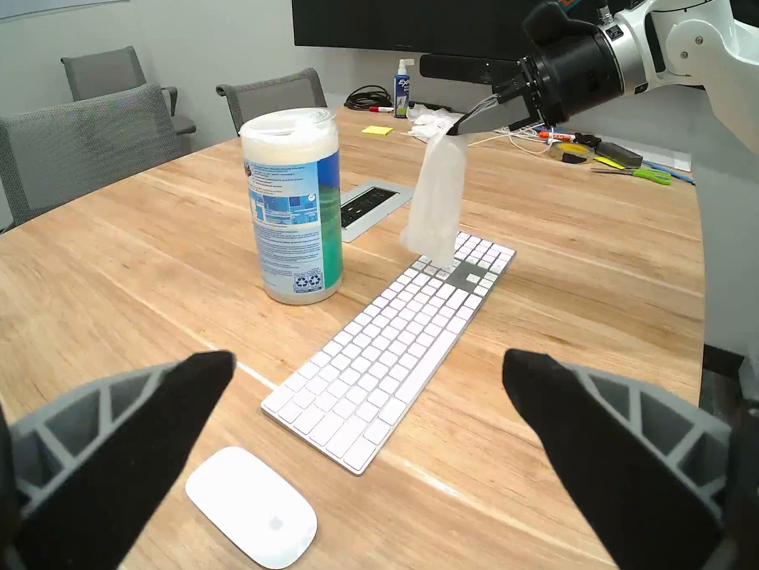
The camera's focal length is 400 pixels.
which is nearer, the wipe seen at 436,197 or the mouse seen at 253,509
mouse

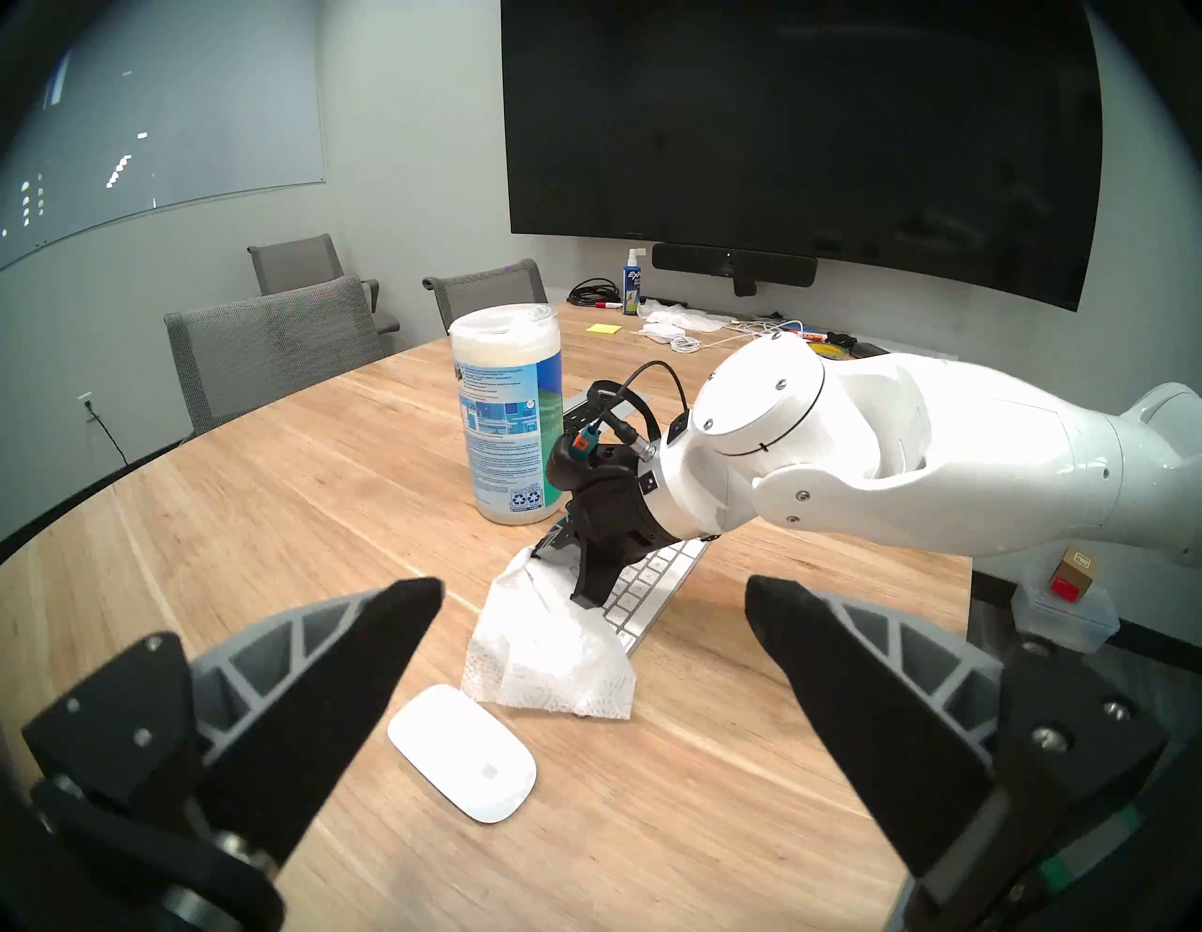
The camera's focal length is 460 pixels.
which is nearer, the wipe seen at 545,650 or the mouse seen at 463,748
mouse

